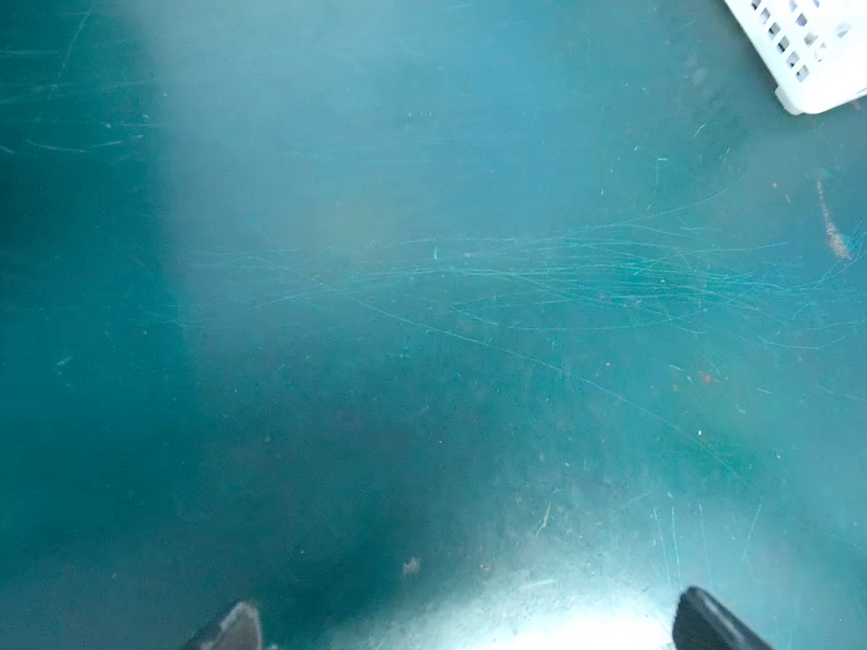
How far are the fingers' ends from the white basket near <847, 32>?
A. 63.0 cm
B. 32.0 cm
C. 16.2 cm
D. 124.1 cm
B.

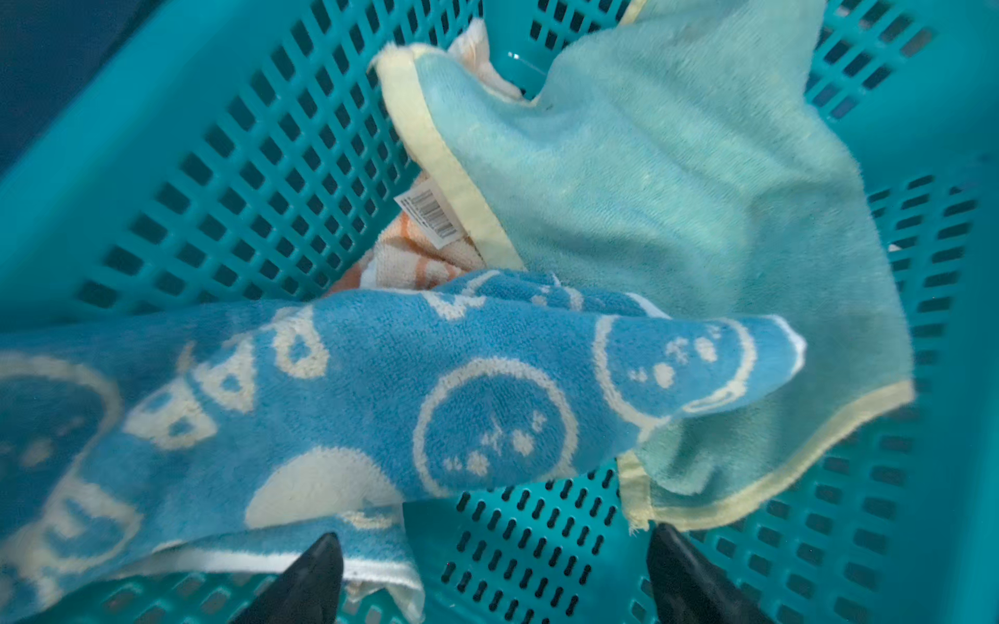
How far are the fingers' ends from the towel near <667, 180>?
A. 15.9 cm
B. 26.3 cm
A.

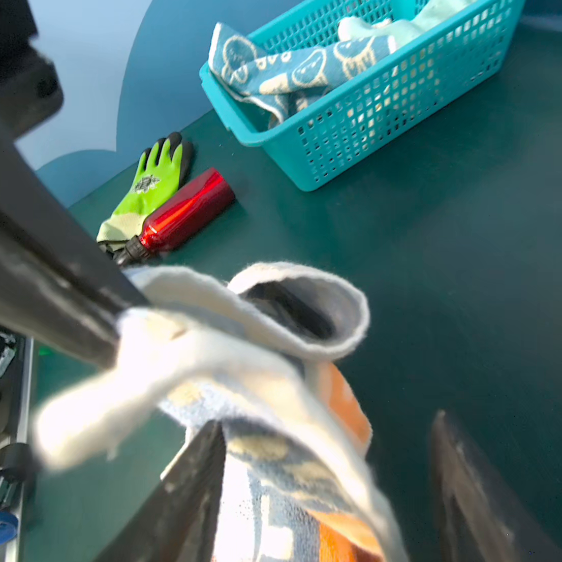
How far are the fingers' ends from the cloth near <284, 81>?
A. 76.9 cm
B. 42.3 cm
B.

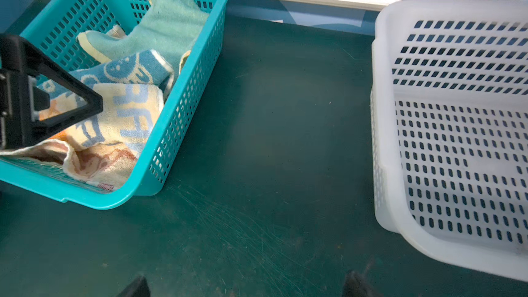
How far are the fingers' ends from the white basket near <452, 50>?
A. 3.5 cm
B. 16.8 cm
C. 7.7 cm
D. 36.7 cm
D.

